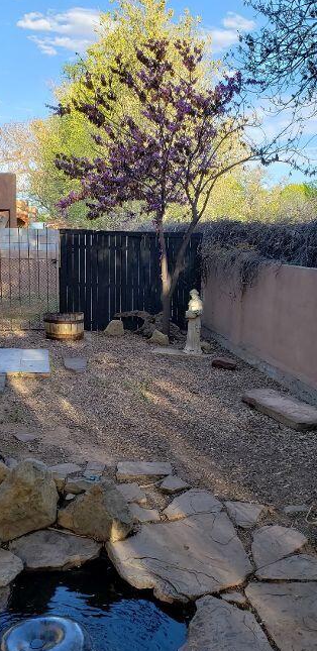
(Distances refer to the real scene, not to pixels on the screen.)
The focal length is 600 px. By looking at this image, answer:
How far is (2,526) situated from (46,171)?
103ft

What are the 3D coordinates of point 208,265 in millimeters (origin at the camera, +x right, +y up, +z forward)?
(967, 1150, 11566)

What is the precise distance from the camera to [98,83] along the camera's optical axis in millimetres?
20169

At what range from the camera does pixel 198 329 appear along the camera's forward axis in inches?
395

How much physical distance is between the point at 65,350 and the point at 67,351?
0.30 feet

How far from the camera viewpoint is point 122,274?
1201 cm

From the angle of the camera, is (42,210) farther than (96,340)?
Yes

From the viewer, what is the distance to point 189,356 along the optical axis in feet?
31.8

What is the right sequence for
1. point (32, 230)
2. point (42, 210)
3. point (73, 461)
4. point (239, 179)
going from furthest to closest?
1. point (42, 210)
2. point (239, 179)
3. point (32, 230)
4. point (73, 461)

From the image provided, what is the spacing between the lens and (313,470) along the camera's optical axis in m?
4.95

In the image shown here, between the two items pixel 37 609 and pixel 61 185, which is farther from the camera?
pixel 61 185

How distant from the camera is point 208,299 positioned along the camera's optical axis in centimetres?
1173

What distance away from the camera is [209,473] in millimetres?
4862

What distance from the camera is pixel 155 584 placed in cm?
323

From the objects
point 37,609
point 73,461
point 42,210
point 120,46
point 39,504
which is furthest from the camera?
point 42,210

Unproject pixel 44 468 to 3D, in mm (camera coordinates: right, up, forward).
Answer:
(-757, -956, 3941)

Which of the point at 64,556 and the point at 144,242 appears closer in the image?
the point at 64,556

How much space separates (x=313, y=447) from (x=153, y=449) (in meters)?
1.47

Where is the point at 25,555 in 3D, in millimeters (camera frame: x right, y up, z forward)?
(-798, -1384, 3538)

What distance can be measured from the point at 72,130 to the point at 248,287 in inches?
834

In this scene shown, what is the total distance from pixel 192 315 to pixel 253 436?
4187 mm

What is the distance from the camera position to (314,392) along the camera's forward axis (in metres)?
6.90

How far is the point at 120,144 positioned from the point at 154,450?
6.91 m
